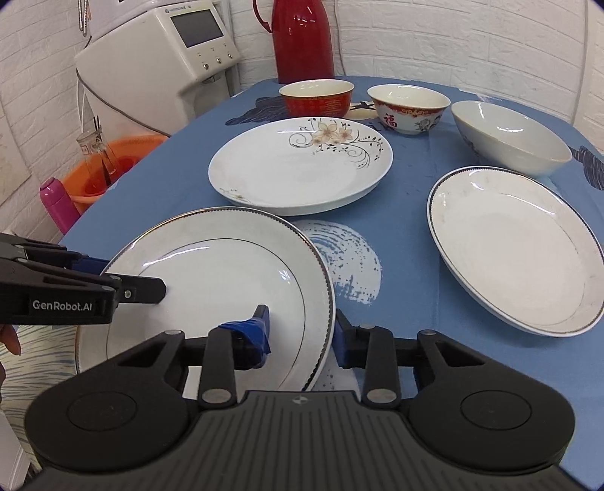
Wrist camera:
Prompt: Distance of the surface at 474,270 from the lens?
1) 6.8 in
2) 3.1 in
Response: 1

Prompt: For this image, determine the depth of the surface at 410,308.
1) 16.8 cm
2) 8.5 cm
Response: 1

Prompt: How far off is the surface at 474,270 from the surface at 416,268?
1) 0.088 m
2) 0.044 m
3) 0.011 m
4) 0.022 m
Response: 2

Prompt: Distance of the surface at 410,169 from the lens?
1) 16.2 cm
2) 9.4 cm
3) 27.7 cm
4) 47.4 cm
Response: 3

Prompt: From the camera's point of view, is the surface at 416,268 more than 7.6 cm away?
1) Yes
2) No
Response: 1

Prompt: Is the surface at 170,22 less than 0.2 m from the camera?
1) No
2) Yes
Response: 1

